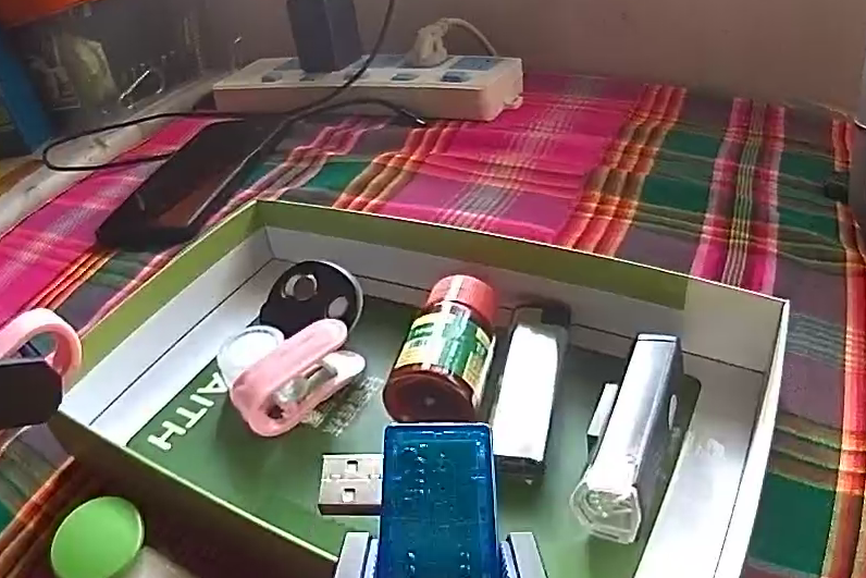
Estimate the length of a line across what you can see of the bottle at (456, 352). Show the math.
True span ≈ 2.9 cm
Endpoints: (404, 341), (491, 360)
Span in the image = √((491 - 404)² + (360 - 341)²) = 89 px
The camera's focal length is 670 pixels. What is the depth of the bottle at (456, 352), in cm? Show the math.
Distance from the camera = focal length × true span / span in the image = 670 × 2.9 / 89 = 21.8 cm
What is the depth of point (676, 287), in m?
0.226
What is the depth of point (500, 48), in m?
0.507
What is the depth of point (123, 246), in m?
0.369
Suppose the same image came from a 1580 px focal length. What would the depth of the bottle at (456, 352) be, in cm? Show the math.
Distance from the camera = focal length × true span / span in the image = 1580 × 2.9 / 89 = 51.5 cm
